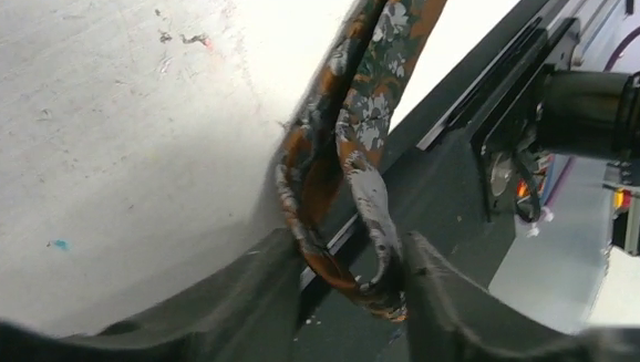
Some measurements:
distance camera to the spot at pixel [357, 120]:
17.5 cm
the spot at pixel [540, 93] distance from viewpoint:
32.2 cm
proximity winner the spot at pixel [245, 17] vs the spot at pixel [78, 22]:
the spot at pixel [78, 22]
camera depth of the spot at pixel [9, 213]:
11.2 cm
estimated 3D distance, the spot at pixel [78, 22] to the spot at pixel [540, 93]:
29.6 cm
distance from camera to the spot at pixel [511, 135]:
30.9 cm
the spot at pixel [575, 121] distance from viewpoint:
30.8 cm
